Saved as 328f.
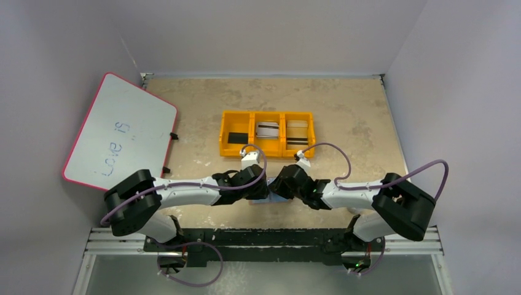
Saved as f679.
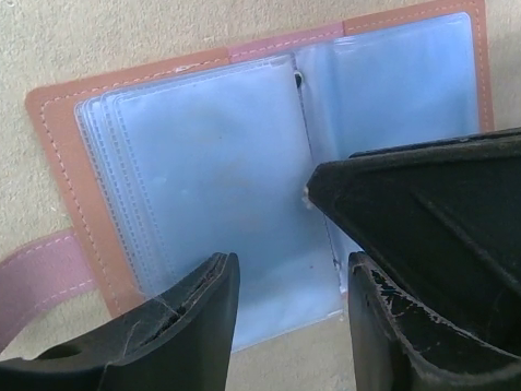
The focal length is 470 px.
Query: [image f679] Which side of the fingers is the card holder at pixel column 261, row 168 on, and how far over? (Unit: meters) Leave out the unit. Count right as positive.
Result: -0.011
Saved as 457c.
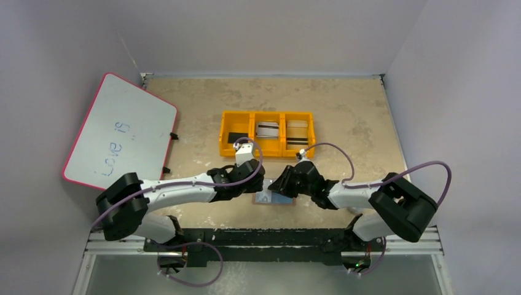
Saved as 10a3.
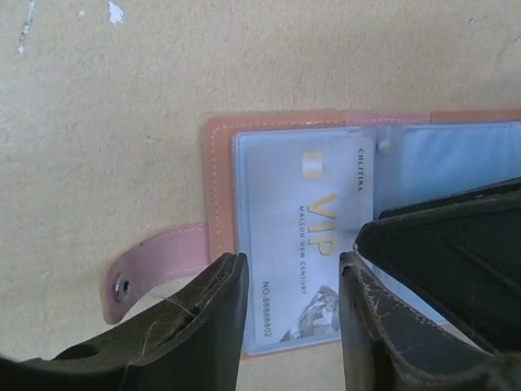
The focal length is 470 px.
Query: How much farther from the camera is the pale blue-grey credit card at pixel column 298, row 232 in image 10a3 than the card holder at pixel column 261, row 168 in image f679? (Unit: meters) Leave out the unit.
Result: 0.041
